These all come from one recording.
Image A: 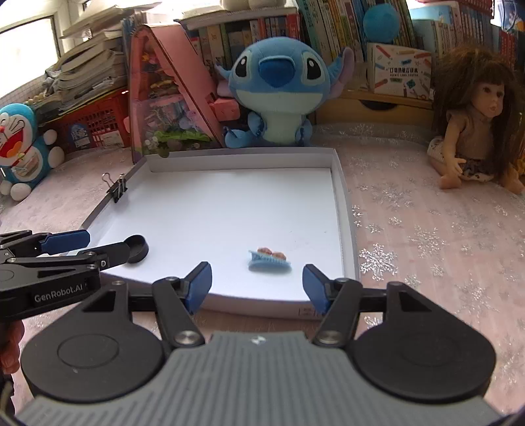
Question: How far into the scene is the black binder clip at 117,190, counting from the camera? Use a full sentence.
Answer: Seen from the camera, the black binder clip at 117,190 lies at a depth of 30.6 cm.

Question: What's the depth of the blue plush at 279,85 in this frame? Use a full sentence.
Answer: The blue plush at 279,85 is at a depth of 29.2 cm.

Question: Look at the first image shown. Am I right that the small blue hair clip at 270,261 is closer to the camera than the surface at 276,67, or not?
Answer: Yes.

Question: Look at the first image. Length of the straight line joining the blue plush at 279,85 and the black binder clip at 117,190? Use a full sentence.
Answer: Measured in 3D, the distance from the blue plush at 279,85 to the black binder clip at 117,190 is 26.6 cm.

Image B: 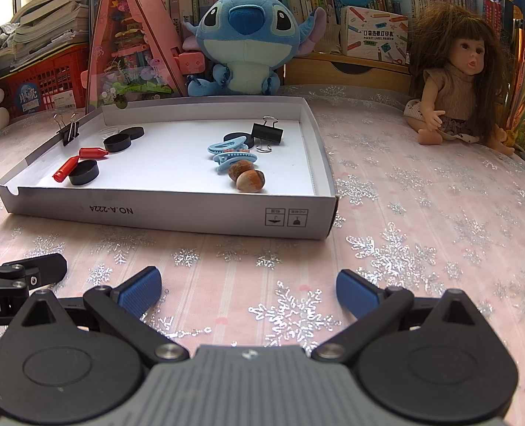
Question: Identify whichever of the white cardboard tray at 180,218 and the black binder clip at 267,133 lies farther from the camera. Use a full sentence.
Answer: Between the white cardboard tray at 180,218 and the black binder clip at 267,133, the greater distance from the camera belongs to the black binder clip.

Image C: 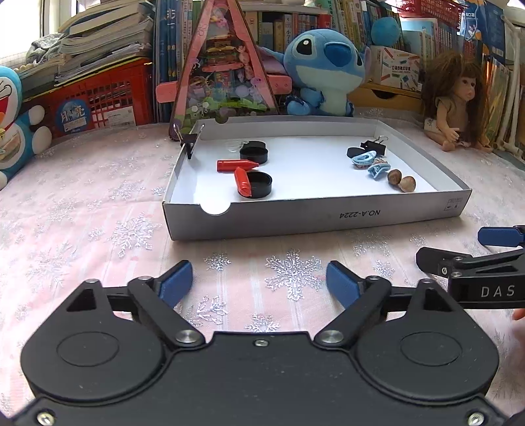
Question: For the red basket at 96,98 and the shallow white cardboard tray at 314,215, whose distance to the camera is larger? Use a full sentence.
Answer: Between the red basket at 96,98 and the shallow white cardboard tray at 314,215, the one lying at greater depth is the red basket.

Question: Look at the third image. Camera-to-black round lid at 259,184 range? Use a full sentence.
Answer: Seen from the camera, the black round lid at 259,184 lies at a depth of 22.8 cm.

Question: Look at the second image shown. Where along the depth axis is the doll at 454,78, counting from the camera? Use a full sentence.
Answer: Measured from the camera, the doll at 454,78 is 31.6 cm away.

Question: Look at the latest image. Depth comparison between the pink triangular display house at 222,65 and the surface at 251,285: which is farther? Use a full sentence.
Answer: Between the surface at 251,285 and the pink triangular display house at 222,65, the one that lies farther from the camera is the pink triangular display house at 222,65.

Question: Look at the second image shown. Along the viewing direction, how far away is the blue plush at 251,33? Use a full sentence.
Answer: The distance between the lens and the blue plush at 251,33 is 30.2 cm.

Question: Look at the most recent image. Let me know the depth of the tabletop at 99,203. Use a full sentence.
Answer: The z-distance from the camera to the tabletop at 99,203 is 22.0 cm.

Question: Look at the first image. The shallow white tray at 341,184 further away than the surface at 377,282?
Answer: Yes.

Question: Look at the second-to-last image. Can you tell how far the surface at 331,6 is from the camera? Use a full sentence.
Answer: Along the camera's viewing axis, the surface at 331,6 is 40.2 cm out.

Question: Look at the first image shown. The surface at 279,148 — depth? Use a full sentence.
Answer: The estimated depth of the surface at 279,148 from the camera is 33.3 cm.

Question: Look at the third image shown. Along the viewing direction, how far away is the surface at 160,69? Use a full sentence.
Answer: The surface at 160,69 lies at roughly 39.1 cm from the camera.

